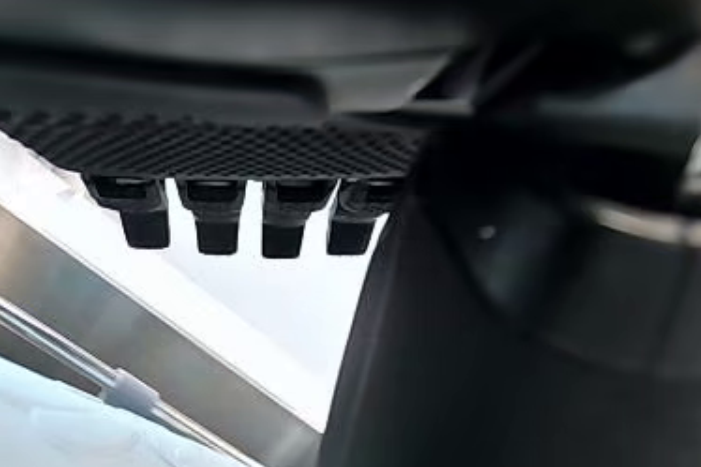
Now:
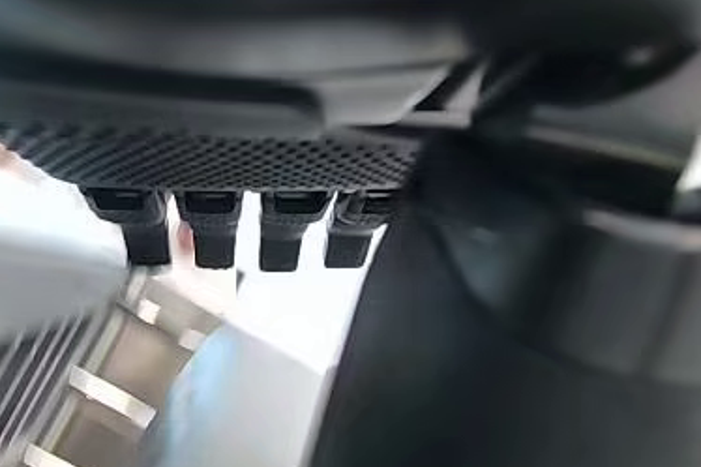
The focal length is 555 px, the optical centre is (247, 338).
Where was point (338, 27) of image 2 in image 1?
moved
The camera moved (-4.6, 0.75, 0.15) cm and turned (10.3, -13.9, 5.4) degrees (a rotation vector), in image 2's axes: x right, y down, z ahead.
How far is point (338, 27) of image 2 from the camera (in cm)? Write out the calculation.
In image 1: it moved, so can't triangulate
Estimated depth ≈ 4.5 cm
